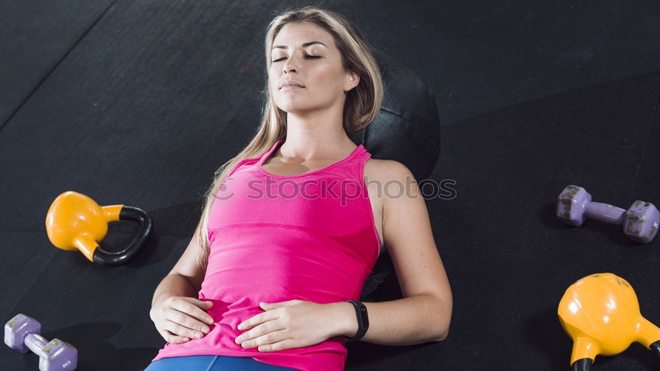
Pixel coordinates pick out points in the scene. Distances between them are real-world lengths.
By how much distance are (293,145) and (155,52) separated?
167 centimetres

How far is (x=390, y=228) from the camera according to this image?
1.75 m

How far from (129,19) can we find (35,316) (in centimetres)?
191

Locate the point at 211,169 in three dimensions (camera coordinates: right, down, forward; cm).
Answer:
(-45, -6, 264)

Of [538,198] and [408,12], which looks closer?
[538,198]

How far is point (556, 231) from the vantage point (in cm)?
208

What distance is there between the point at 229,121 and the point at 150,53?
0.79 m

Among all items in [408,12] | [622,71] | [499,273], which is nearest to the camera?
[499,273]

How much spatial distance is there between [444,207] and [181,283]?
0.90m

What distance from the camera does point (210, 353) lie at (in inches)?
61.3

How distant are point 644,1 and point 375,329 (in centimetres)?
203

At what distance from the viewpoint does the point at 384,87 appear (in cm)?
206

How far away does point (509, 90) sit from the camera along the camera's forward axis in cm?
263

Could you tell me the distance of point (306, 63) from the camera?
190 centimetres

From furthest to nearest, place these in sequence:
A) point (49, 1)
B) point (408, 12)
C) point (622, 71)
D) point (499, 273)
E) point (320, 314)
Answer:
point (49, 1) > point (408, 12) > point (622, 71) > point (499, 273) > point (320, 314)

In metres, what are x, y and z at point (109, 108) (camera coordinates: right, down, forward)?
(-0.99, -0.34, 3.10)

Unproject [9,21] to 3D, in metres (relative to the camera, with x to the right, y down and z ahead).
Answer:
(-1.80, -0.92, 3.88)

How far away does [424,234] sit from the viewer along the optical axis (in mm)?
1732

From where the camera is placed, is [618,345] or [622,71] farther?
[622,71]

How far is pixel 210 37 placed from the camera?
133 inches

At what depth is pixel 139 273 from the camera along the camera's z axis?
2286 mm

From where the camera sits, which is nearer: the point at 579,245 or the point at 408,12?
the point at 579,245

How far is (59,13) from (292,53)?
7.96ft
